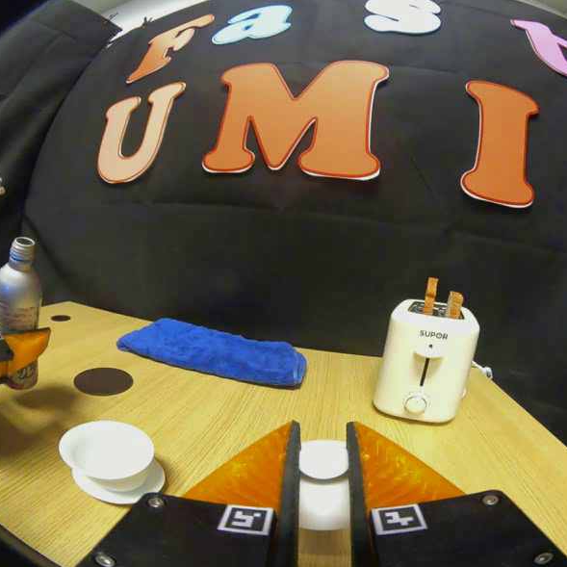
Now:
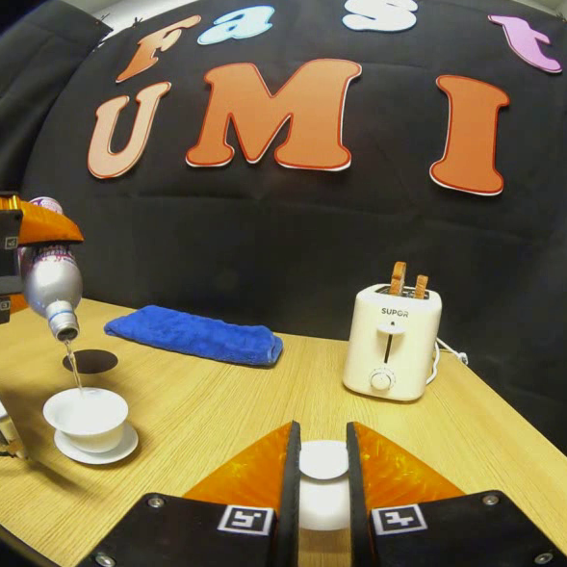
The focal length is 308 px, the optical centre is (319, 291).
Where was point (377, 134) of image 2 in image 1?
[406, 141]
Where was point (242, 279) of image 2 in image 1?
[263, 292]
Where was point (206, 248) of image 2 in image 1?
[225, 259]
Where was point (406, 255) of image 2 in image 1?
[436, 269]
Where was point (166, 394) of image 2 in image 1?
[188, 420]
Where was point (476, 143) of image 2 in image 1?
[506, 153]
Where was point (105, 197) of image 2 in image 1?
[117, 203]
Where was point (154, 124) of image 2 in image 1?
[168, 127]
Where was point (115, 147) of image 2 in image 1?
[126, 151]
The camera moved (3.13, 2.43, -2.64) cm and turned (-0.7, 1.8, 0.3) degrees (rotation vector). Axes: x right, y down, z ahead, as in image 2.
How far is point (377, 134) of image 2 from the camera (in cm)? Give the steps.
In image 1: (406, 141)
Lens distortion: too large to triangulate
Depth ≈ 52.5 cm
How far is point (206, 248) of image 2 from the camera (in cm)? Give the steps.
In image 1: (225, 259)
Lens distortion: too large to triangulate
Depth ≈ 64.1 cm
